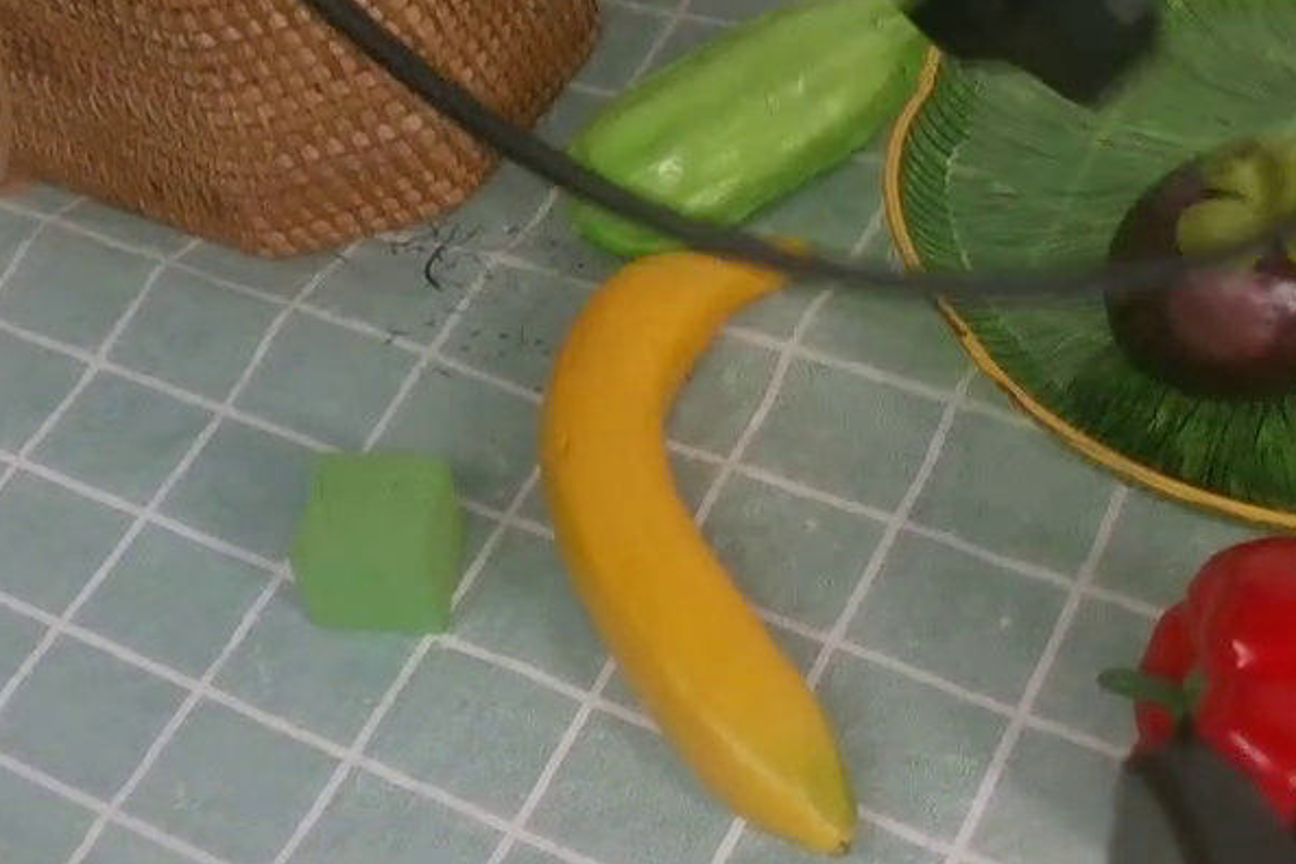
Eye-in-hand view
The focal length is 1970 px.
If I drew a straight line from the yellow banana at column 716, row 679 to the green cube at column 387, row 522, how long would it be?
(A) 9.5 cm (B) 16.0 cm (C) 26.9 cm (D) 5.6 cm
Answer: A
Would the green cube at column 387, row 522 go between two walls 3 cm apart?
(A) Yes (B) No
Answer: B
